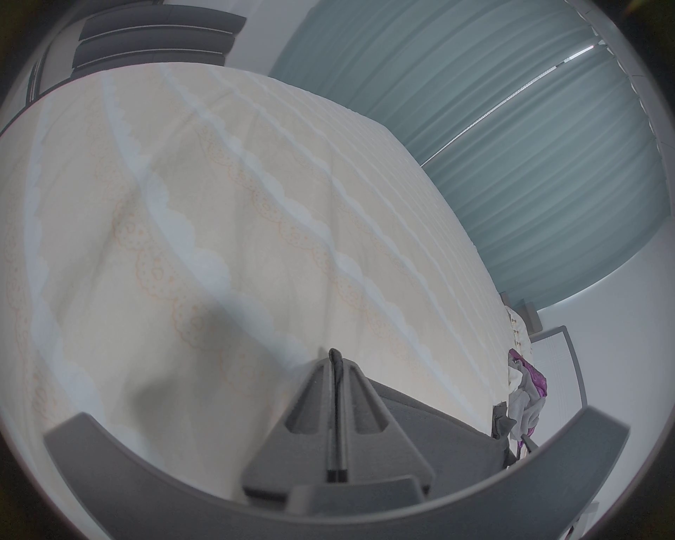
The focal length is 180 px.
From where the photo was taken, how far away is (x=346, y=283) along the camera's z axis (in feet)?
0.416

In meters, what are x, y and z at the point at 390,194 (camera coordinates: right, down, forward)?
(0.085, -0.122, 0.272)

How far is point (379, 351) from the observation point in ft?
0.391

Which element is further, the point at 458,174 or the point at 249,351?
the point at 458,174

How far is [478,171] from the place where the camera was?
91.6 cm

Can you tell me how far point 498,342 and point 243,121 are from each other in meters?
0.766

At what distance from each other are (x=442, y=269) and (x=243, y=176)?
30.3 centimetres

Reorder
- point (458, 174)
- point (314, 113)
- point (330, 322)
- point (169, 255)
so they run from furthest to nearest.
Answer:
point (458, 174), point (314, 113), point (330, 322), point (169, 255)

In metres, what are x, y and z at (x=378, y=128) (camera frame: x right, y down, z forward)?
(0.184, -0.631, 0.671)

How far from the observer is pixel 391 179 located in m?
0.323

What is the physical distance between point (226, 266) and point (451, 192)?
140.8 centimetres

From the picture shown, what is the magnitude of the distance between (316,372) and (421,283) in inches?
6.73

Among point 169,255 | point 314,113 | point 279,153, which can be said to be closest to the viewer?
point 169,255

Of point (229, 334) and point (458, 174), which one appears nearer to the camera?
point (229, 334)

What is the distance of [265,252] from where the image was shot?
0.099 m

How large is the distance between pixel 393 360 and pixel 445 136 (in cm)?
137.6

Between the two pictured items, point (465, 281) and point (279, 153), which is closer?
point (279, 153)

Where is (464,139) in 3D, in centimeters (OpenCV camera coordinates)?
(81.4, -83.7, 84.8)

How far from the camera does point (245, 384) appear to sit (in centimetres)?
6.4

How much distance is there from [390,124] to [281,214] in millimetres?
1370

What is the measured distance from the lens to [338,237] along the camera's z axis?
0.472 feet

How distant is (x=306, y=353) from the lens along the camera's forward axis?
8.8 cm

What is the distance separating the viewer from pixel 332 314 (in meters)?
0.109
